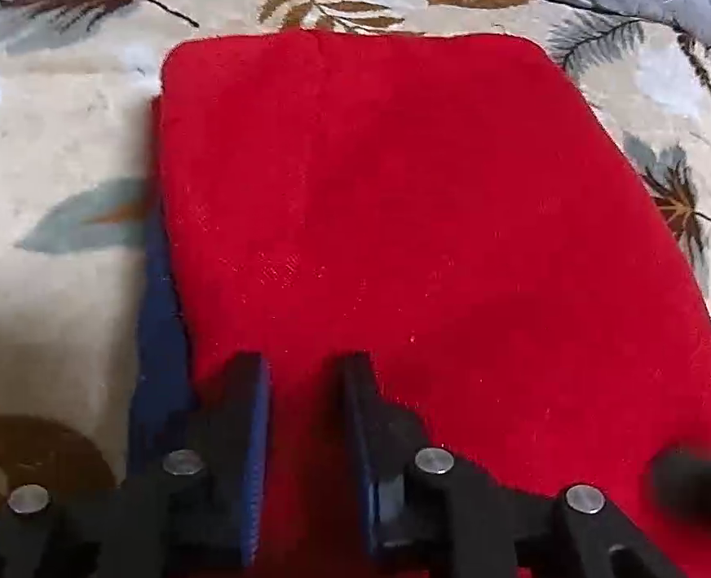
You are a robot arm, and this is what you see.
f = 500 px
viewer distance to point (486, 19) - 33.7 centimeters
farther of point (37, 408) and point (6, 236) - point (6, 236)
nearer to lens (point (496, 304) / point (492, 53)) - point (496, 304)
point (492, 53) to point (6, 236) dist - 23.4 centimeters
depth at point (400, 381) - 12.3 centimeters
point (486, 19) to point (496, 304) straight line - 29.2 centimeters
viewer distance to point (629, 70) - 37.1 centimeters
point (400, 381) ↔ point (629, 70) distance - 40.5 centimeters
